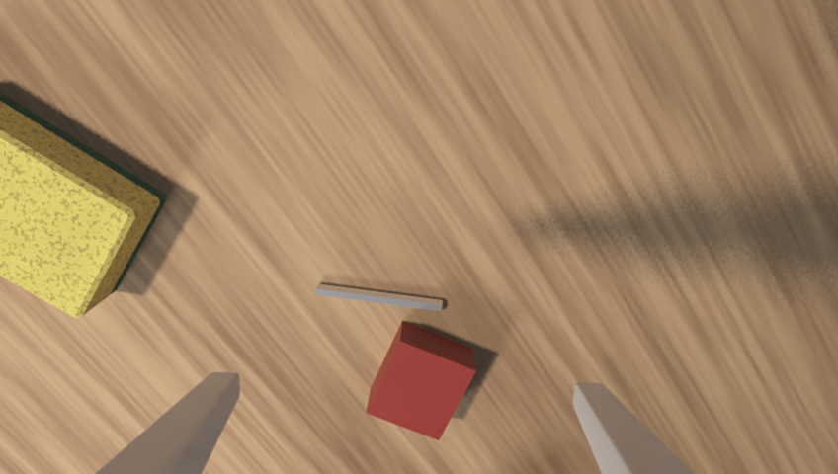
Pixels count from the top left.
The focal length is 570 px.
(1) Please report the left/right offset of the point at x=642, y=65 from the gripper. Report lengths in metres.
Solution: 0.097 m to the right.
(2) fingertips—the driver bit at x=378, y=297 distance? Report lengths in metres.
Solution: 0.141 m.
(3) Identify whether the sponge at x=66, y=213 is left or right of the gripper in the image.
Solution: Left.
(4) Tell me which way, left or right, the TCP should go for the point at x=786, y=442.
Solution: Right.
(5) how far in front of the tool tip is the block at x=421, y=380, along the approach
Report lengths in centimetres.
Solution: 12.2 cm.
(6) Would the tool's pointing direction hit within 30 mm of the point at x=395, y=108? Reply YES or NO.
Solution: NO.
